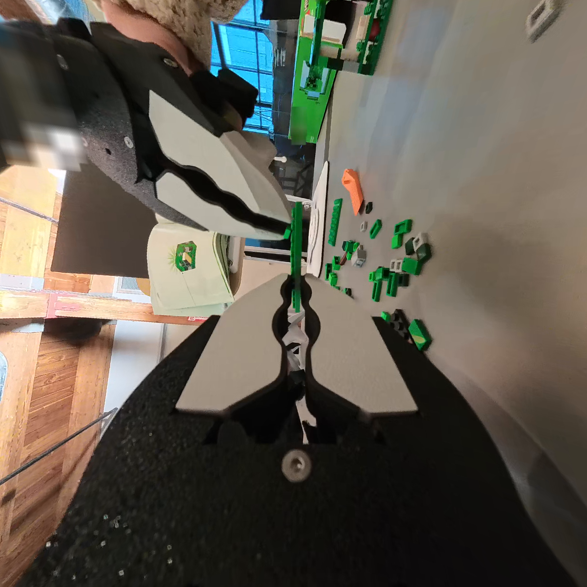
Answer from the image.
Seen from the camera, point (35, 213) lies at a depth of 2.4 meters.
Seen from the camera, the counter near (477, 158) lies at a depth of 0.1 meters.
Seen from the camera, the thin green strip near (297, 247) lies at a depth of 0.1 meters.
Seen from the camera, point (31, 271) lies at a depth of 2.4 meters.
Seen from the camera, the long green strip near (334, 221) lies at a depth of 0.4 meters.
